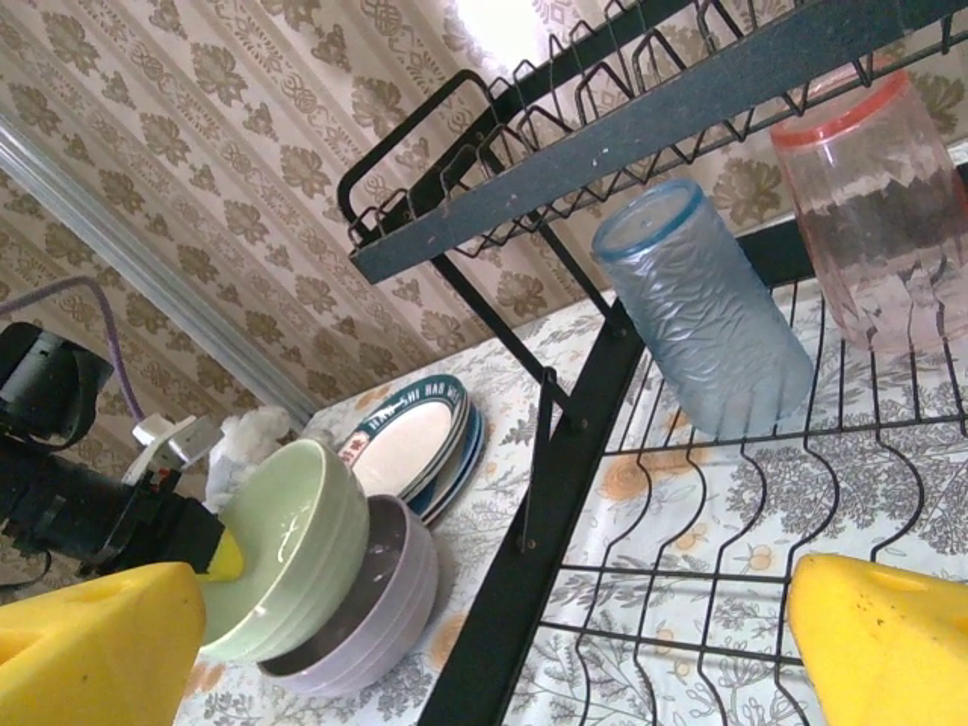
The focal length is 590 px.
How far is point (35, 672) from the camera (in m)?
0.062
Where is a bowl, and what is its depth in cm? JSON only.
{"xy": [280, 608], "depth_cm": 34.9}
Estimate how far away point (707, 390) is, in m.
0.347
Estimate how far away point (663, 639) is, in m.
0.322
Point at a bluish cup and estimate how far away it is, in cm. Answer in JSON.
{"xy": [734, 363], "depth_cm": 33.5}
